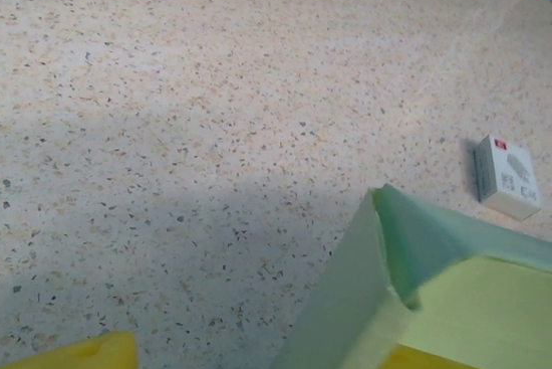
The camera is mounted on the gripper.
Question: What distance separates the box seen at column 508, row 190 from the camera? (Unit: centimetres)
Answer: approx. 23.7 cm

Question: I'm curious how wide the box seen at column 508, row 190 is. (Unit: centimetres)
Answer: approx. 3.7 cm

